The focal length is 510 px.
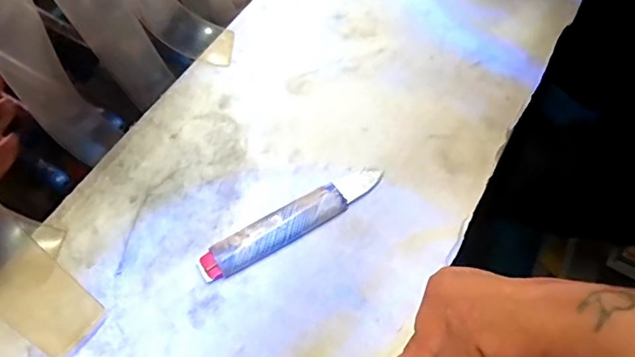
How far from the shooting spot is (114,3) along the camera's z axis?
0.385 m

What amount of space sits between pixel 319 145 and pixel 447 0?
0.227m

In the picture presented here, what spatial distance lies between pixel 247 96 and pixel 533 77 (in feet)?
0.913

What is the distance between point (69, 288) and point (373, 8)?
1.257 feet

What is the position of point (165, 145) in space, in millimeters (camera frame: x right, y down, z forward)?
(-132, -29, 439)

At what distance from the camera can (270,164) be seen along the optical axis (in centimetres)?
43.9

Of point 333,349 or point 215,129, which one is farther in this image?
point 215,129

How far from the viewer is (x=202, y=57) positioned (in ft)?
1.579

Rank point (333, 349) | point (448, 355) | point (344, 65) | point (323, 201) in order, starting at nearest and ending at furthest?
1. point (448, 355)
2. point (333, 349)
3. point (323, 201)
4. point (344, 65)

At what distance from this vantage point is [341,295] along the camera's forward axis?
0.388 m

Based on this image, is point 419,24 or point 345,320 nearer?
point 345,320

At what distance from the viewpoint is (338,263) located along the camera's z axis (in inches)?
15.75

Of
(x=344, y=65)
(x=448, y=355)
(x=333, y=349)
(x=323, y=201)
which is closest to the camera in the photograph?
(x=448, y=355)

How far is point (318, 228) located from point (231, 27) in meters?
0.229

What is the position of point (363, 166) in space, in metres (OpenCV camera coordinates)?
(0.040, -0.011, 0.443)

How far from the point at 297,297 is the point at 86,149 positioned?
0.255 m

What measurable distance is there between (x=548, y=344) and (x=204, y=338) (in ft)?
0.820

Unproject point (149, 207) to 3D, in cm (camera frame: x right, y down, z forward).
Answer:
(-13.7, 2.4, 41.5)

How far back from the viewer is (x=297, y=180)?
434 millimetres

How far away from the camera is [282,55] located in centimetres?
49.7

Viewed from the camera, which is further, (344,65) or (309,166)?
(344,65)

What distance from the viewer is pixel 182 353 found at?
0.365 metres

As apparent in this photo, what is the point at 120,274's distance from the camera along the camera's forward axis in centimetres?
38.9
